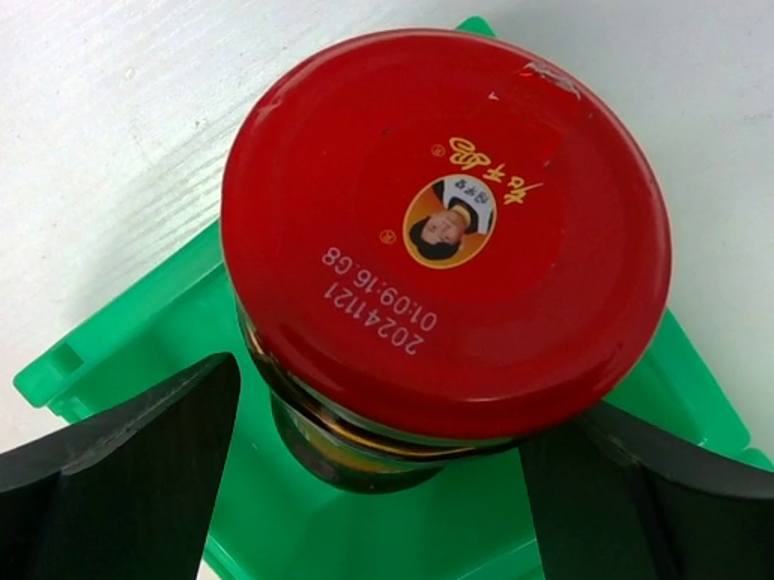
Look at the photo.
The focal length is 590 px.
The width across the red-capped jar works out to 7.0 centimeters.
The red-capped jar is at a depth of 9.0 centimeters.
